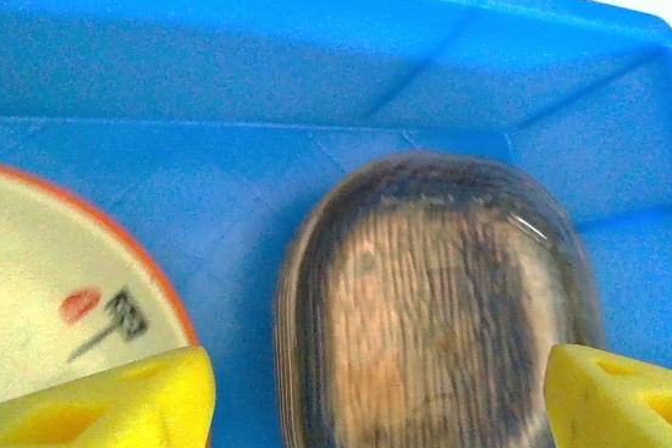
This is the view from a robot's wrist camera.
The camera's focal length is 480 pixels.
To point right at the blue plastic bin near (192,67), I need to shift 6 centimetres to the left and 4 centimetres up.
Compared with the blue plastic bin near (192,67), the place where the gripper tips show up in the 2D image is lower.
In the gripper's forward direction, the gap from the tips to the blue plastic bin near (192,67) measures 8 centimetres.
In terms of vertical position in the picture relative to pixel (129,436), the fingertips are further up.
